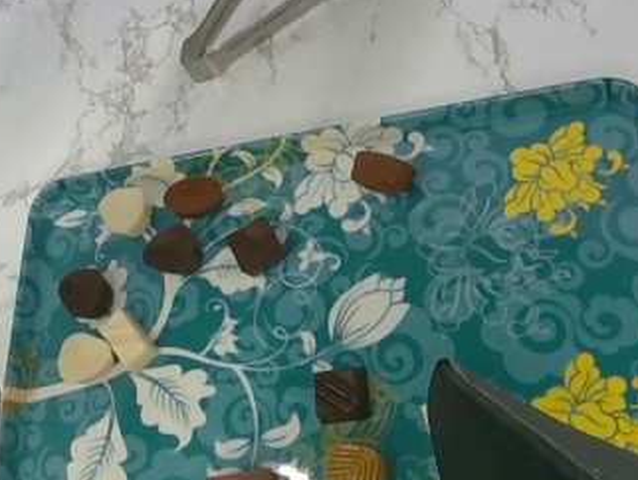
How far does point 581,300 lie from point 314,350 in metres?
0.136

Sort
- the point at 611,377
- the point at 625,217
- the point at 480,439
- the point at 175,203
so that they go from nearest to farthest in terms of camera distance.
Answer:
the point at 480,439 < the point at 611,377 < the point at 625,217 < the point at 175,203

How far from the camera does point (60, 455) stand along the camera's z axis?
43.7cm

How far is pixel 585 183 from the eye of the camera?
1.379 feet

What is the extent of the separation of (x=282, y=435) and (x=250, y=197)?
147 millimetres

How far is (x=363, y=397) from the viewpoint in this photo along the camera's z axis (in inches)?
15.53

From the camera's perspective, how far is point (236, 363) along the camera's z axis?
0.430 meters

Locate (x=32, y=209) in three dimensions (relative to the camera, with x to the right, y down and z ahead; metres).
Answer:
(-0.193, -0.021, 0.504)

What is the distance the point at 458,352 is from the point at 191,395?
0.485ft

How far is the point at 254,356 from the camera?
429 mm

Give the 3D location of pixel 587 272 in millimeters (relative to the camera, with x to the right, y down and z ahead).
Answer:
(131, 17, 400)

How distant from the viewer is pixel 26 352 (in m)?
0.470

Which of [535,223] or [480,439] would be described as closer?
[480,439]

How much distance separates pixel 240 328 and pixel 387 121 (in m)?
0.145

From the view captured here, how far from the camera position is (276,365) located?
1.388ft

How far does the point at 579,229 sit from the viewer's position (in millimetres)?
411

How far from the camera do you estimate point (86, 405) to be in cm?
44.6

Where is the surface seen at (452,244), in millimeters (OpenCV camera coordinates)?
(70, 3, 425)

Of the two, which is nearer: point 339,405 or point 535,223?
point 339,405

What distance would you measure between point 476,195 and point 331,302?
0.318 feet

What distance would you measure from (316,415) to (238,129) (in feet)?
0.646

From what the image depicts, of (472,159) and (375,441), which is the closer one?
(375,441)

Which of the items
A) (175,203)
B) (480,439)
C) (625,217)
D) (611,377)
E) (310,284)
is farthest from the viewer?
(175,203)
